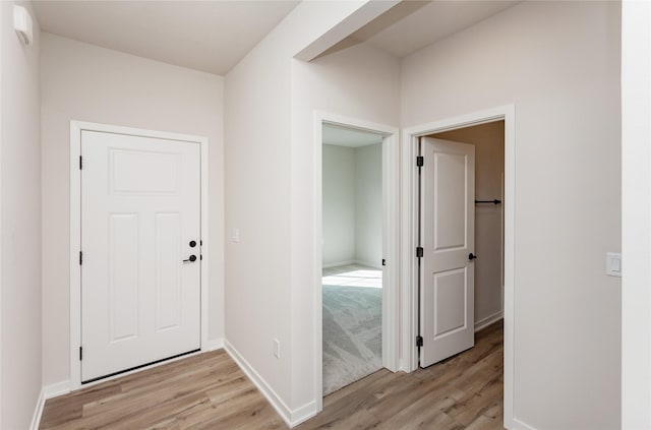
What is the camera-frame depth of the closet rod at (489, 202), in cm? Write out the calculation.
Edges: (474, 201), (501, 201)
Real span across the view: about 32.1 cm
Span in the image = 501 - 474 = 27 px
Focal length: about 310 px
Distance = focal length * real span / span in the image = 310 * 32.1 / 27 = 368.6 cm
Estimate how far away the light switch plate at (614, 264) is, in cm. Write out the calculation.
Edges: (613, 252), (613, 276)
Real span across the view: about 12.3 cm
Span in the image = 276 - 252 = 24 px
Distance = focal length * real span / span in the image = 310 * 12.3 / 24 = 158.9 cm
